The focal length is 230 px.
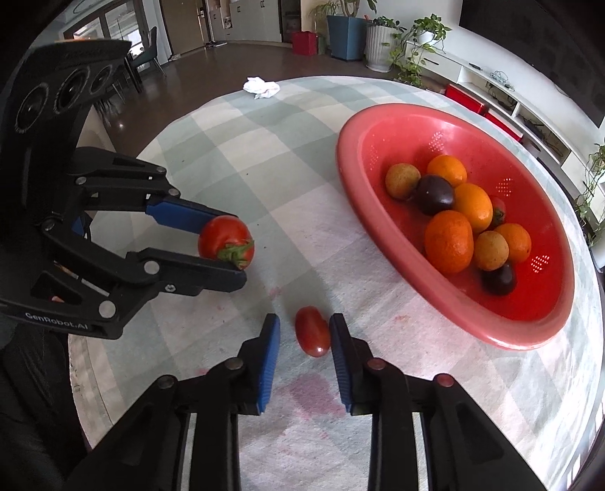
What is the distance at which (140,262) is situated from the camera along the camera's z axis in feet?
0.270

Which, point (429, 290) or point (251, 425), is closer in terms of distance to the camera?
point (429, 290)

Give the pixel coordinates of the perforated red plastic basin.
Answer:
(382, 230)

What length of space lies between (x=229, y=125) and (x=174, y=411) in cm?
27.1

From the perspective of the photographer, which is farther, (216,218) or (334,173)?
(334,173)

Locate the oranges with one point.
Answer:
(449, 242)

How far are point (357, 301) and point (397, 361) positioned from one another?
0.044m

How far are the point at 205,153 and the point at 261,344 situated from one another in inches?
7.89

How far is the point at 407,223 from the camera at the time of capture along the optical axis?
157mm

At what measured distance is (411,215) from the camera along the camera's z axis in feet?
0.524

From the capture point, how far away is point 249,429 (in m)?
0.103

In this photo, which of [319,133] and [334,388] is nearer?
[334,388]

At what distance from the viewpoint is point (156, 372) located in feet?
0.376

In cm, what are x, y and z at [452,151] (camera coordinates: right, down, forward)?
(13.7, -10.2, 16.4)

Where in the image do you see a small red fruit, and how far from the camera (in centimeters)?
[498,212], 13.2 centimeters

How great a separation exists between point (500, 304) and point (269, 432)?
0.168m

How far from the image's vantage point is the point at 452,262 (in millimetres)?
117

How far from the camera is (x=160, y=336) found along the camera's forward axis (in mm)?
126

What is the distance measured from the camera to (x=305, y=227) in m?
0.160

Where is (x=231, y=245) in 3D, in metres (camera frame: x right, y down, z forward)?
(-0.036, -0.009, 0.113)

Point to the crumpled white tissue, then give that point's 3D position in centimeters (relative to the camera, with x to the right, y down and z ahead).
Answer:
[262, 86], at (-5.5, -23.6, 24.1)
